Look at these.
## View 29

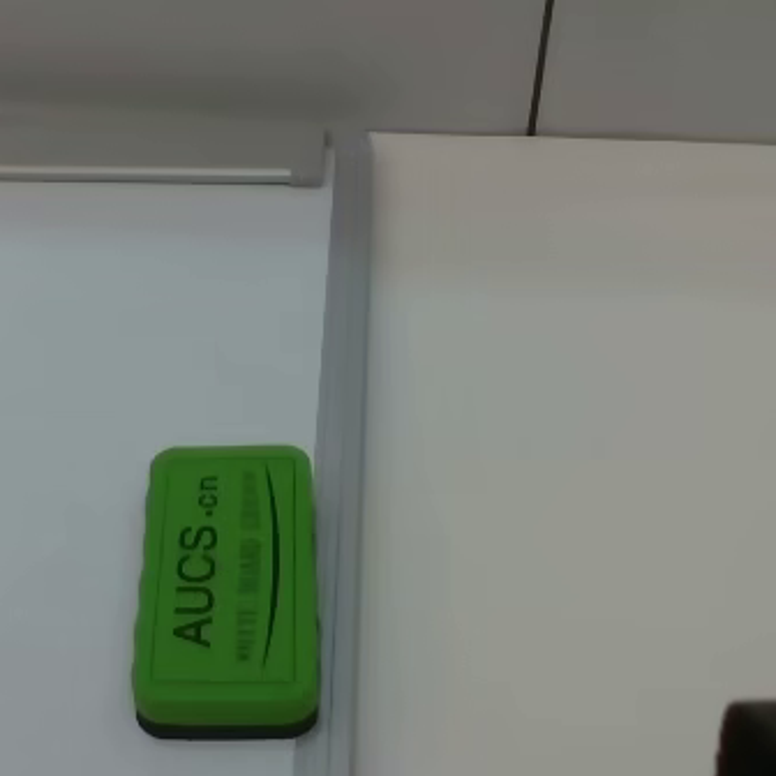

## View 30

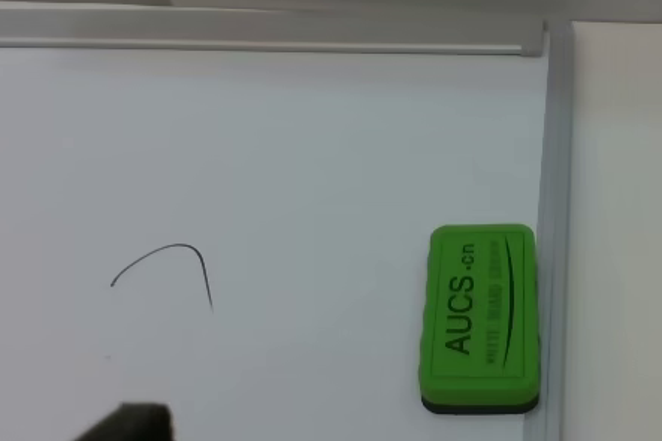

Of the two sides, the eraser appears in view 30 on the right.
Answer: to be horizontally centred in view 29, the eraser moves right.
